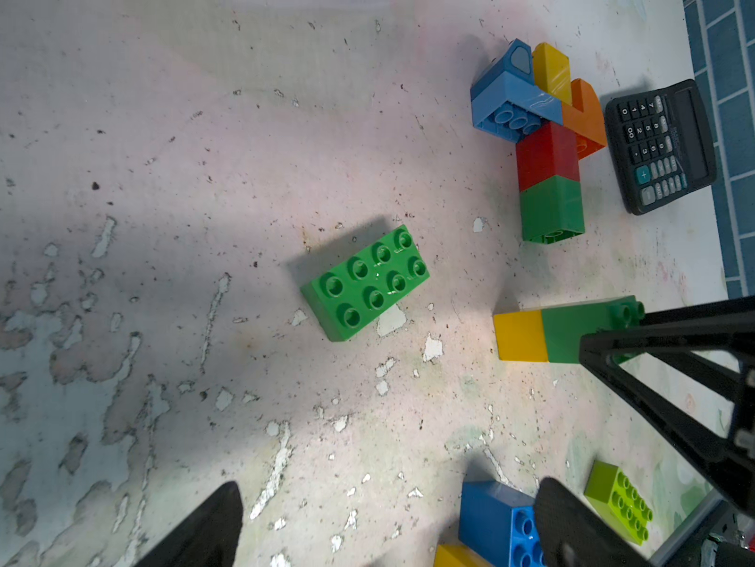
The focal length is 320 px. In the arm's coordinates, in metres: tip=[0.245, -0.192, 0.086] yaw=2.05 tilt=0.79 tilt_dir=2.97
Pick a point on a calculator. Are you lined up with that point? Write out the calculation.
Calculator: at (656, 146)
Spot straight below the gripper: (310, 431)
Offset right in the image ≈ 0.375 m
Offset up in the image ≈ 0.246 m
Image right, in the arm's axes = (cos(yaw), sin(yaw)) = (cos(2.05), sin(2.05)) = (-0.461, 0.887)
Image up, in the arm's axes = (-sin(yaw), cos(yaw)) = (-0.887, -0.461)
Move = offset right × image right + offset up × image up = 0.375 × (-0.461, 0.887) + 0.246 × (-0.887, -0.461) = (-0.391, 0.219) m
New position = tip + move = (0.245, -0.192) + (-0.391, 0.219) = (-0.146, 0.027) m
Length of the move = √((-0.391)² + 0.219²) = 0.448 m
Lined up (within 0.02 m)? 0.448 ≥ 0.02, so no
